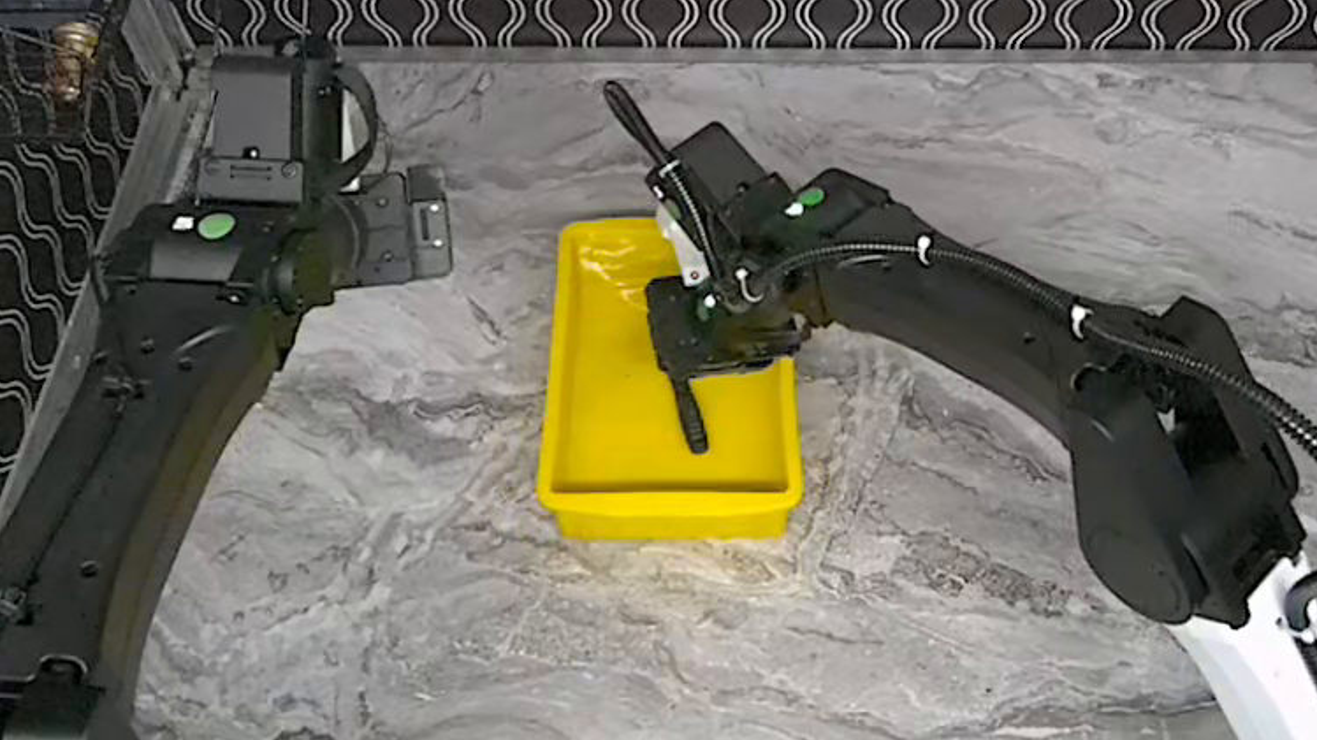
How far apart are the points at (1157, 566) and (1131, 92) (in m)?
0.689
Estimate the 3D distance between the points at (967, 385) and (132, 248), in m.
0.398
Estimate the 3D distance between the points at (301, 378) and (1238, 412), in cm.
70.1
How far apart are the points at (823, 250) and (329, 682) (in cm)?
46.5
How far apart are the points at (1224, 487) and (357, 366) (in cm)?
66.3
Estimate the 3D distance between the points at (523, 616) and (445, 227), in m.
0.298
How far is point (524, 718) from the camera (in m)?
0.859
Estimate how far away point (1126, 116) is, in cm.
118.4
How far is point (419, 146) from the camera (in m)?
1.167
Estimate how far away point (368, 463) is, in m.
0.974
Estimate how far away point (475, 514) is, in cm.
94.8
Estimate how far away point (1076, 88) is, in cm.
121.1
